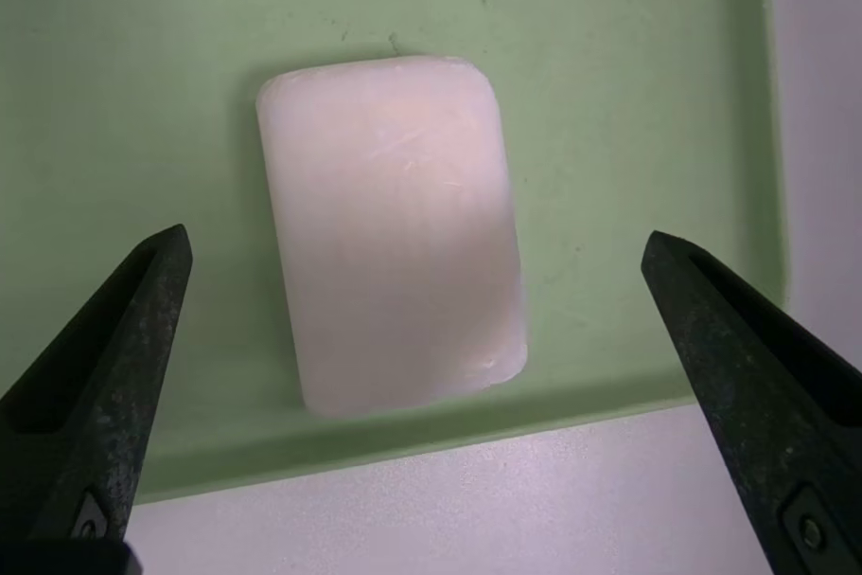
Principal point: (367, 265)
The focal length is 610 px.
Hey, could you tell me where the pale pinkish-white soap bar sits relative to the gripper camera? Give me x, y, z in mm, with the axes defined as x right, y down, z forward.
(3, -33, 148)
